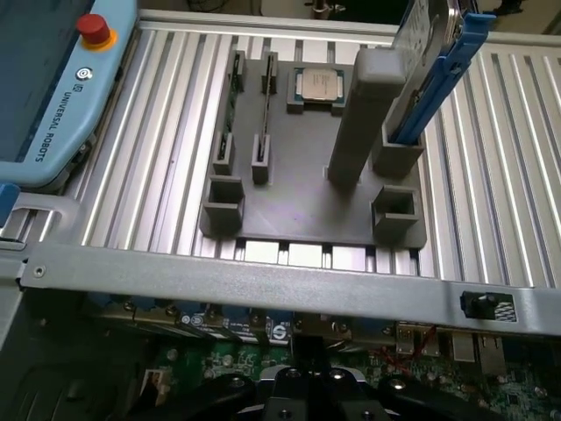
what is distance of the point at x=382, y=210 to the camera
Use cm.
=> Roughly 31.6 cm.
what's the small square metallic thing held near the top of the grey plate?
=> it looks like a computer processor chip.
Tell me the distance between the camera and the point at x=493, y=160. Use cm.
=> Roughly 36.2 cm.
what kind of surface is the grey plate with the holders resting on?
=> it's resting on a ridged, slotted metal tabletop.
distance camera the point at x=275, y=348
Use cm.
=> Roughly 26.0 cm.
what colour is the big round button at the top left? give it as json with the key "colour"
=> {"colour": "red"}
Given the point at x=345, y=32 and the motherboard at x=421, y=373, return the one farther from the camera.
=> The point at x=345, y=32.
